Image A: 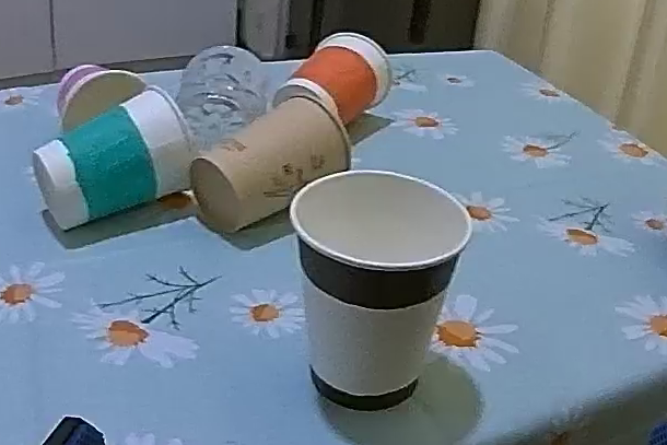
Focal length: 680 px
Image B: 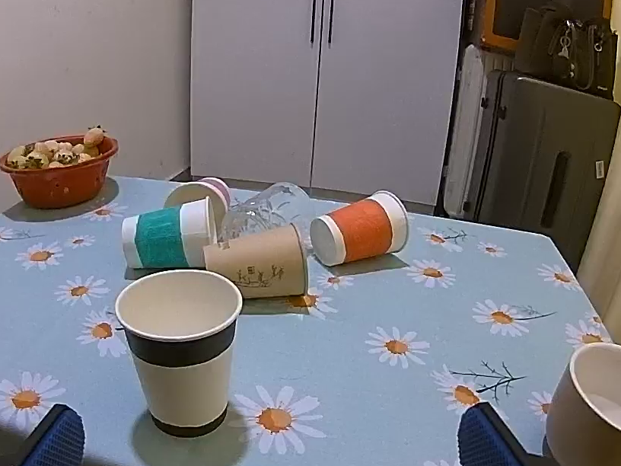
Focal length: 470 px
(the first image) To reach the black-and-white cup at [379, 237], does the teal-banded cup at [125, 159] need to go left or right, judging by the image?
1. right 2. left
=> 1
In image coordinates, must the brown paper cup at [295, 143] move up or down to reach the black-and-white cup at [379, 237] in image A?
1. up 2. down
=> 2
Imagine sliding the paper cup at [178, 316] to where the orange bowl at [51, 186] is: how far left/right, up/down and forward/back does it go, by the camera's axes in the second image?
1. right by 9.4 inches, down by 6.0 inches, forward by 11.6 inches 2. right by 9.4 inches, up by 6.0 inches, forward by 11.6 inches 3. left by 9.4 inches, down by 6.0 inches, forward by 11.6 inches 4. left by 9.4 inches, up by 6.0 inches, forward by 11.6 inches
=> 4
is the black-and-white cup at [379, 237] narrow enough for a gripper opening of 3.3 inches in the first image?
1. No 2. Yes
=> 2
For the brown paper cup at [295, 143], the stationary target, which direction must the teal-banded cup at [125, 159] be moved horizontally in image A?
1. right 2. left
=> 1
